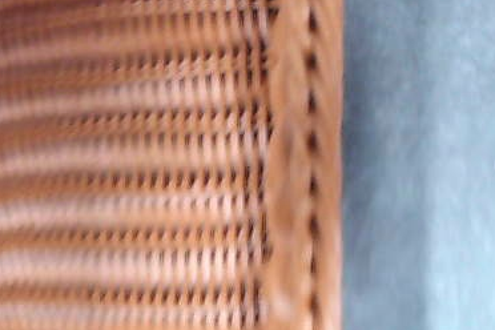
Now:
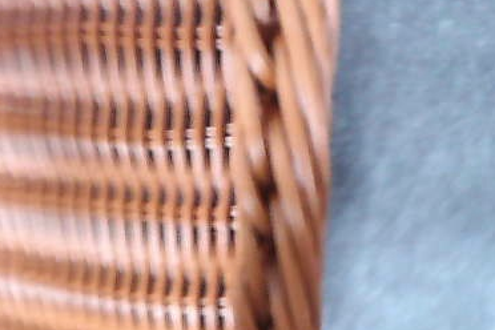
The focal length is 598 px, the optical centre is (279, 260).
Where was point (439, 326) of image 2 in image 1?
[391, 308]
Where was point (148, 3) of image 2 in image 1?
[191, 101]
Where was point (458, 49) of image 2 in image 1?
[390, 127]
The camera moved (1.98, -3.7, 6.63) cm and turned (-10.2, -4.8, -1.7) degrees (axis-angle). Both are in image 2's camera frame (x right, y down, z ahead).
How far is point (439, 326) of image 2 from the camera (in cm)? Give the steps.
In image 1: (391, 308)
Lens distortion: small
Corrected for the turn = (391, 308) rotated by (10.2, 4.8, 1.7) degrees = (444, 205)
Shift in y = 205 - 326 = -121 px
Pixels from centre = 205 - 260 = -55 px
Depth = (focal length * move down - pixels from centre * move ahead) / shift = (598 * (-3.7) - (-55) * 6.63) / (-121) = (-2212.6 - (-364.65)) / (-121) = -1847.95 / (-121) = 15.3 cm
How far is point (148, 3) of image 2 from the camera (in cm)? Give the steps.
In image 1: (191, 101)
Lens distortion: small
Corrected for the turn = (191, 101) rotated by (10.2, 4.8, 1.7) degrees = (244, -20)
Shift in x = 244 - 148 = 96 px
Pixels from centre = 244 - 279 = -35 px
Depth = (focal length * move right - pixels from centre * move ahead) / shift = (598 * 1.98 - (-35) * 6.63) / 96 = (1184.04 - (-232.05)) / 96 = 1416.09 / 96 = 14.8 cm
